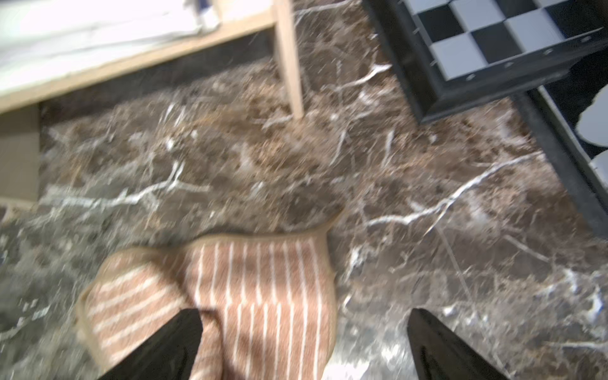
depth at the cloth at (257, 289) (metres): 0.210
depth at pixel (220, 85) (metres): 0.265
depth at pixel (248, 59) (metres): 0.271
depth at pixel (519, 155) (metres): 0.225
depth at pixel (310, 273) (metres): 0.210
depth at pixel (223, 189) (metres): 0.235
